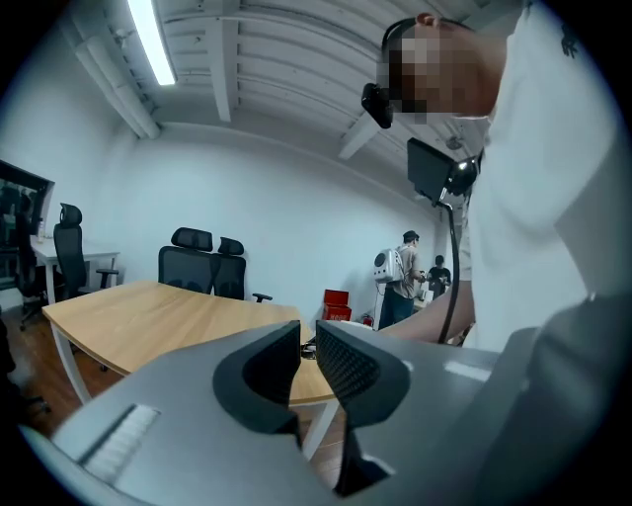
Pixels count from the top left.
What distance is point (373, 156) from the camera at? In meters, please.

About 1.69 m

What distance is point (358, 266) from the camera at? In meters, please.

About 1.78 m

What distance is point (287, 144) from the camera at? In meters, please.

About 1.39 m

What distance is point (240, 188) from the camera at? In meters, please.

About 1.33 m

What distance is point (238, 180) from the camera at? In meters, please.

About 1.32 m

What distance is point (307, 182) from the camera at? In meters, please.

About 1.53 m

